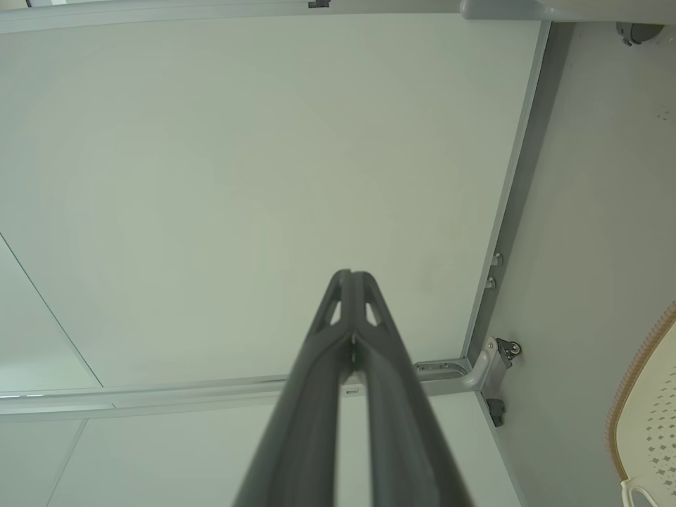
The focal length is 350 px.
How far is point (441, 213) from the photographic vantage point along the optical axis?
2.696 feet

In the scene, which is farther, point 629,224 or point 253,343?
point 253,343

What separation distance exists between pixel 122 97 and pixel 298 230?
0.432 metres

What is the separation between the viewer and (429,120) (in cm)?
69.9

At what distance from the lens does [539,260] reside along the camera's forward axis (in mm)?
798

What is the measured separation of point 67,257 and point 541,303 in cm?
113.6

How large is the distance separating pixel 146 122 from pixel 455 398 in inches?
40.60

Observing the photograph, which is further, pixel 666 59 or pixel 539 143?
pixel 539 143

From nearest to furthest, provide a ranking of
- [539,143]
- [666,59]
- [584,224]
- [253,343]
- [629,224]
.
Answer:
[666,59] → [629,224] → [584,224] → [539,143] → [253,343]

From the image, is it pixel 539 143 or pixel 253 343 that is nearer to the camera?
pixel 539 143

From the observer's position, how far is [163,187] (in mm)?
744

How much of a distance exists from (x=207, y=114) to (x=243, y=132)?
0.245 feet

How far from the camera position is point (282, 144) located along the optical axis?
0.710 metres

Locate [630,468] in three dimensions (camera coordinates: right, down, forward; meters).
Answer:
(0.361, 0.266, 0.407)

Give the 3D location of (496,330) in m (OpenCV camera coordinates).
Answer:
(0.475, 0.232, 1.032)

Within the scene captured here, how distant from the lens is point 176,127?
0.679 m

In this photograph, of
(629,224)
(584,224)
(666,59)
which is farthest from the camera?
(584,224)

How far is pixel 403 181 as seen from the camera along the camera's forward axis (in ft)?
2.526

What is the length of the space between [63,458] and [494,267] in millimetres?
1322

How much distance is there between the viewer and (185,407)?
1043 mm

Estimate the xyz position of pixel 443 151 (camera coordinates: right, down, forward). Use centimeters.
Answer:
(22.7, -21.8, 73.8)

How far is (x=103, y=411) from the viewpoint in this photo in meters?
1.027

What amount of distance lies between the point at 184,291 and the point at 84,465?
1.791ft
